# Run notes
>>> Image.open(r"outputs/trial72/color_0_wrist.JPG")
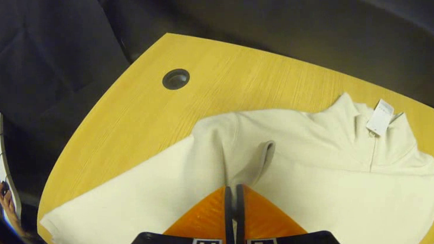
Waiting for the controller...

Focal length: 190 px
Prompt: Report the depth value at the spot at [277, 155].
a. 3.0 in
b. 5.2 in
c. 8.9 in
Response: c. 8.9 in

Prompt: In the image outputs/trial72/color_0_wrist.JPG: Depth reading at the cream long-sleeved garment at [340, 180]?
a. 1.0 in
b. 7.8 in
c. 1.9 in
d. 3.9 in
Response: b. 7.8 in

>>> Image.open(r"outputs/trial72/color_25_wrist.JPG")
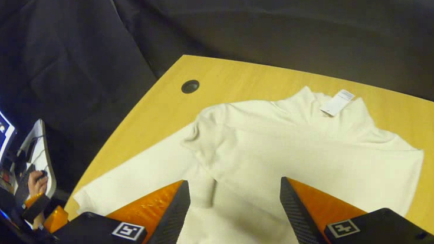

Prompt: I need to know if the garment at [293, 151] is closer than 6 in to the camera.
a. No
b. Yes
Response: a. No

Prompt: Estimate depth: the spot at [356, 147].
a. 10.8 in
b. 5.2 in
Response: a. 10.8 in

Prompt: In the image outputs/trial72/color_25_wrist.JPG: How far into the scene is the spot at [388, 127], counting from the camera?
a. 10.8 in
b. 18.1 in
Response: a. 10.8 in

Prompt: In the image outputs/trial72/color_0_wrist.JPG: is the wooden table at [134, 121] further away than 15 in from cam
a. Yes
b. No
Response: b. No

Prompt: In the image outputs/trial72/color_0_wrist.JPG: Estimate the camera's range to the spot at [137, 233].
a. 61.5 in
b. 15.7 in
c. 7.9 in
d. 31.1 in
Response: c. 7.9 in

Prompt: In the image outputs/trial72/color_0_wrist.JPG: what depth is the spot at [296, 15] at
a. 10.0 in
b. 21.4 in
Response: a. 10.0 in

